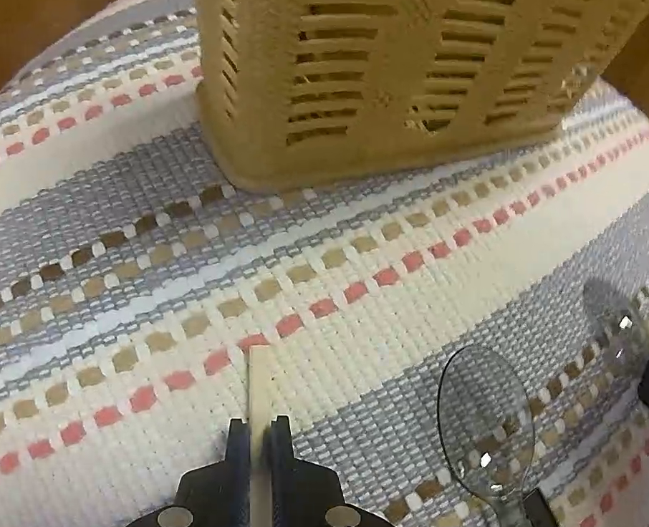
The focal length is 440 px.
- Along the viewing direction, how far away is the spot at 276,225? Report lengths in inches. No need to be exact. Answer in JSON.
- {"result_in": 6}
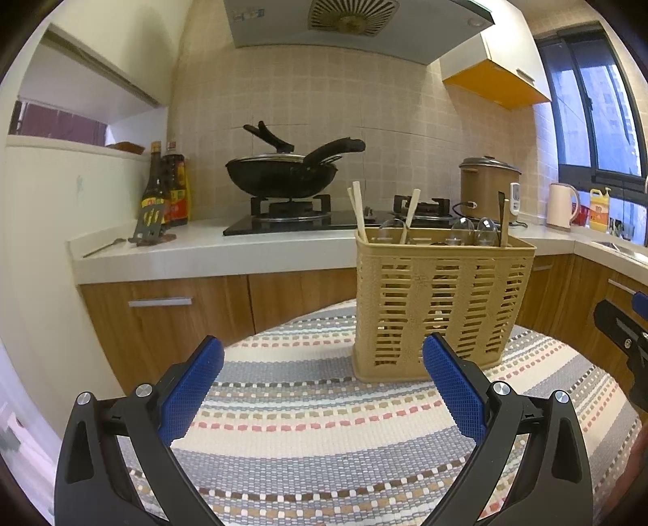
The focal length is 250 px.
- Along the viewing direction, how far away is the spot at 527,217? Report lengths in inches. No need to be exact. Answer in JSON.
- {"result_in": 40}
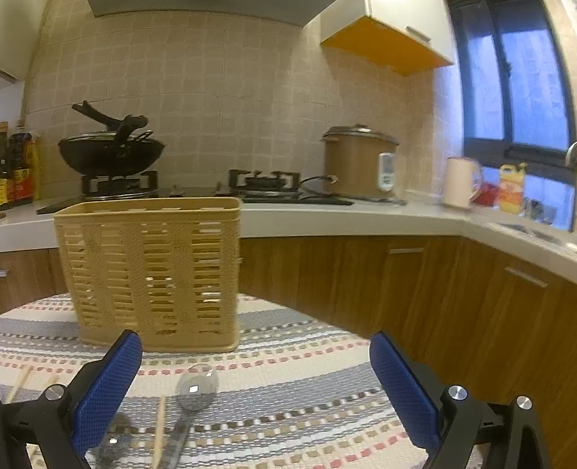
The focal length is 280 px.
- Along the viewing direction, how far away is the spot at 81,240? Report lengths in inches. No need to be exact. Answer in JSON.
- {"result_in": 8}
